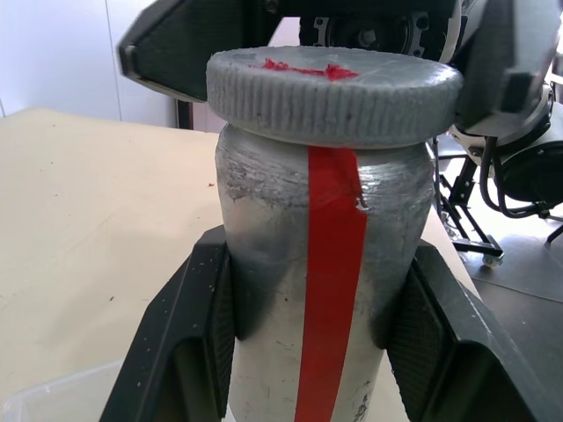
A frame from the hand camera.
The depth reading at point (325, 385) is 0.079m.
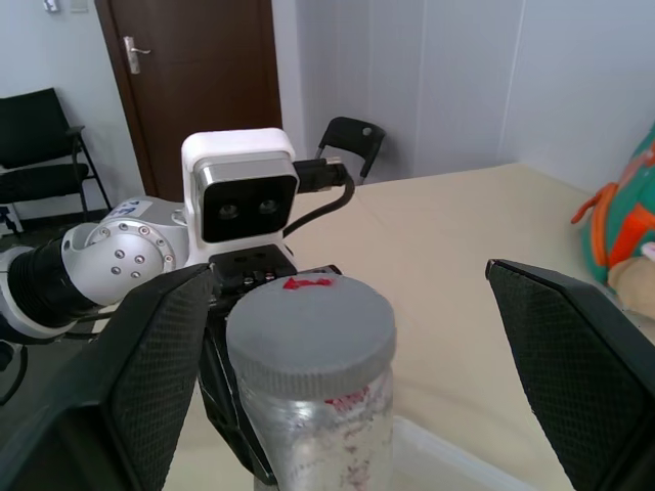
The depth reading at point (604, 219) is 0.478m.
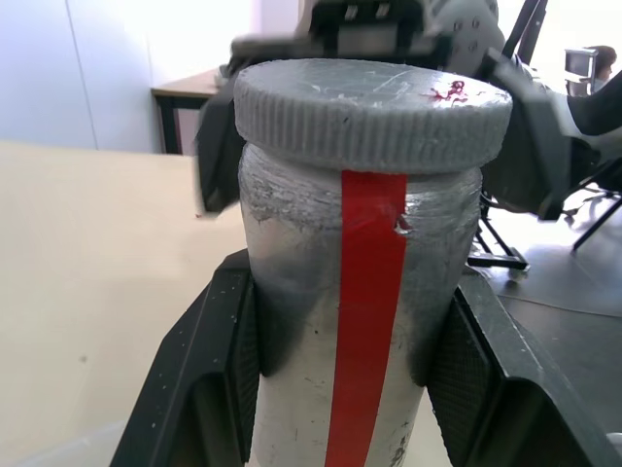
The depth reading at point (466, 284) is 0.073m.
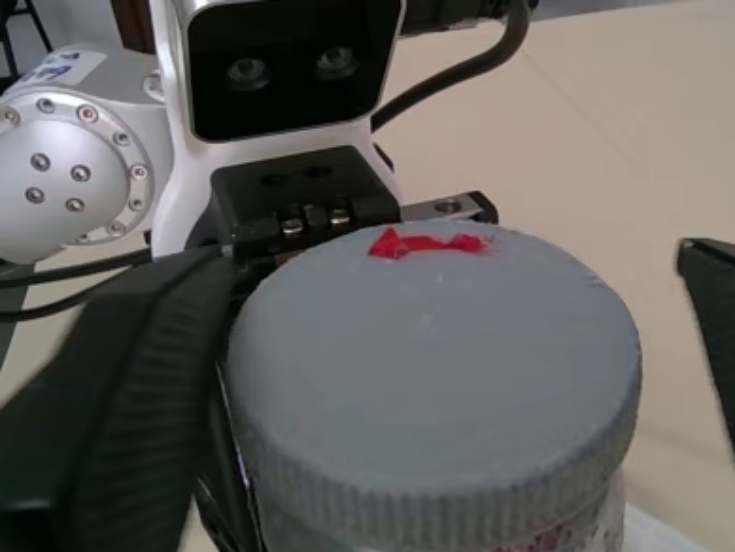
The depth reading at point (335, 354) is 0.087m.
